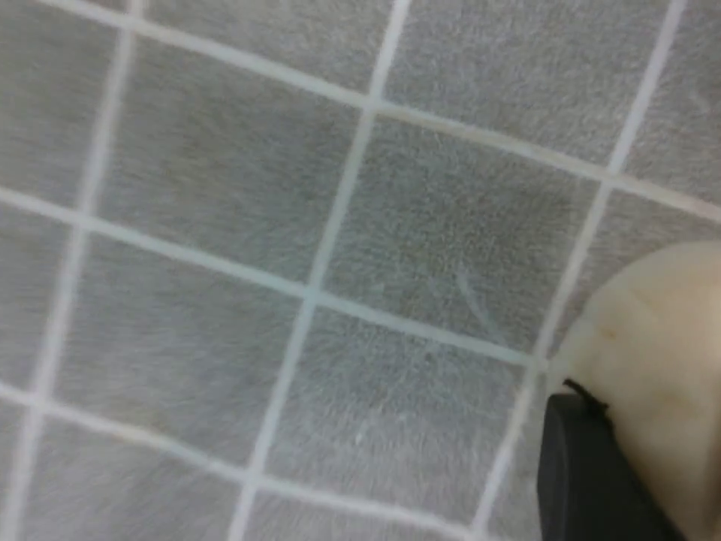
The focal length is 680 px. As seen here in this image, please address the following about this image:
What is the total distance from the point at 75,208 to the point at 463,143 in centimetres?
8.2

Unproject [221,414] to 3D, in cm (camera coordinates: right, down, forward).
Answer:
(-3.0, 3.1, 14.6)

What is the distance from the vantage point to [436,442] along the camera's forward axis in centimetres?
14.4

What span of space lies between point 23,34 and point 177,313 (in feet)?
0.211

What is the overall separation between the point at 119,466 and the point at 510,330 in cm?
8.9

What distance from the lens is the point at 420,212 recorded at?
0.458ft

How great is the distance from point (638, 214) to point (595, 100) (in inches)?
0.98

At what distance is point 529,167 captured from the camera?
0.451ft

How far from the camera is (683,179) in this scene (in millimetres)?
136

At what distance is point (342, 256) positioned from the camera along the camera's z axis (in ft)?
0.464

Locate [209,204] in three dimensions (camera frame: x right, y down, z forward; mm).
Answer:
(-31, -14, 143)

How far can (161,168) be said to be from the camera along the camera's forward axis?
143mm

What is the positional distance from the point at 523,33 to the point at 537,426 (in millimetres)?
81

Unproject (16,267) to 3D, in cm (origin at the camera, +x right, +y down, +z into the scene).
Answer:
(-7.2, -0.1, 14.7)

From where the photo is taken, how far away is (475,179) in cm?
13.8

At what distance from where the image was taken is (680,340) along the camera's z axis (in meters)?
0.113

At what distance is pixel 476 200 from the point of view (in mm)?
139

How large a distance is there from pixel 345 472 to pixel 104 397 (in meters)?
0.054
